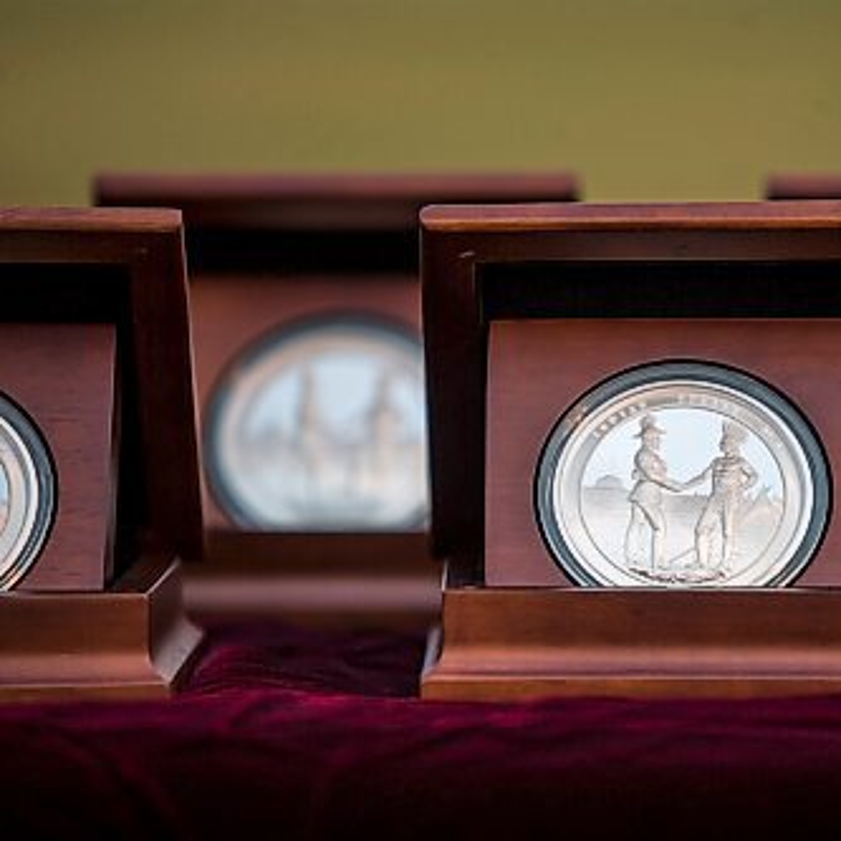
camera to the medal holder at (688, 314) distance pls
Approximately 0.668 meters.
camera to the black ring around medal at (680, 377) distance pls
Approximately 0.662 meters.
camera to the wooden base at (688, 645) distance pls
Approximately 0.638 meters.
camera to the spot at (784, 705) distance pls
Approximately 0.627 meters.
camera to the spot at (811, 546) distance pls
Approximately 0.655 meters.
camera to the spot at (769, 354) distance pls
Approximately 0.664 meters.
